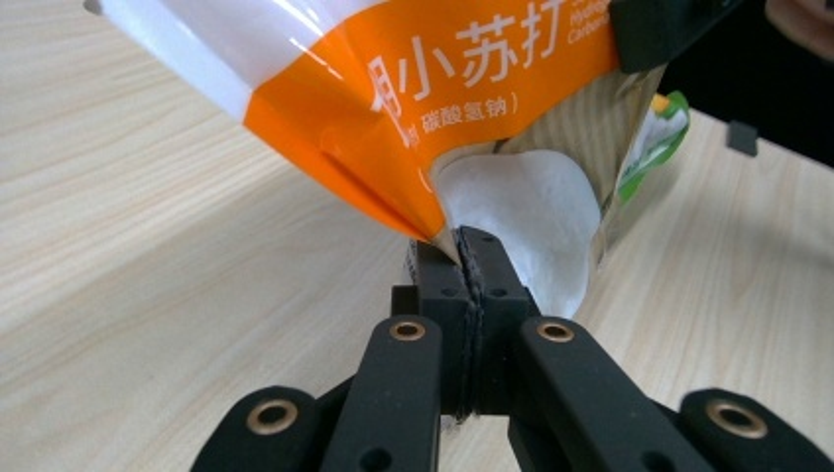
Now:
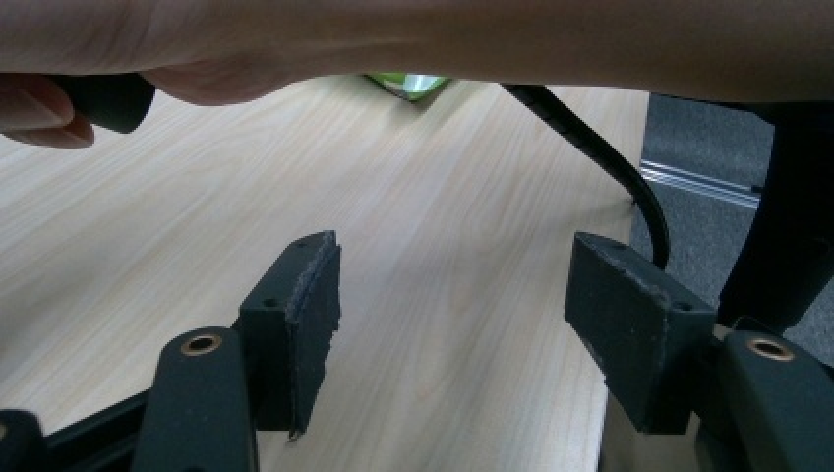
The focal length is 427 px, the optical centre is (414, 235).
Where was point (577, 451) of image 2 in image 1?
out of view
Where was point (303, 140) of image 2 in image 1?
hidden
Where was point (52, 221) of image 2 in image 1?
[90, 289]
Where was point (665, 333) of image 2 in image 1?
on the gripper
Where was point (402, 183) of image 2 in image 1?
hidden
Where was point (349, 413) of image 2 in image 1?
out of view
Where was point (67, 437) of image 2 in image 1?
on the gripper
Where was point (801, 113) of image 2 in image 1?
out of view
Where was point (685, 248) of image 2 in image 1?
hidden
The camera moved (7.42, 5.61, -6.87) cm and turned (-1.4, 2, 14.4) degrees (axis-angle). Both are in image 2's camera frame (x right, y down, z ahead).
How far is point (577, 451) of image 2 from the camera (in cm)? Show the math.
In image 1: out of view, so can't triangulate
Depth ~ 15.3 cm
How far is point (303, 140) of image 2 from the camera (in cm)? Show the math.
In image 1: hidden, so can't triangulate
Depth ~ 28.0 cm
